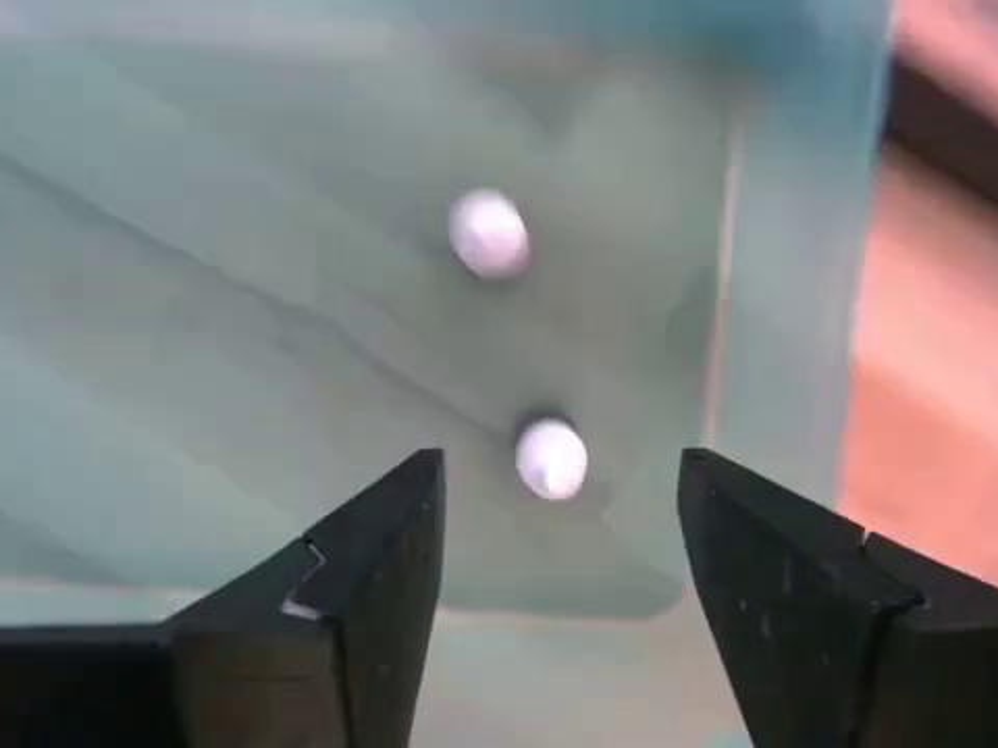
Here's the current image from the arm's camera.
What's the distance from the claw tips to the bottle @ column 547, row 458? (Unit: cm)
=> 6.2
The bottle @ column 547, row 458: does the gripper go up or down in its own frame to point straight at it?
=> down
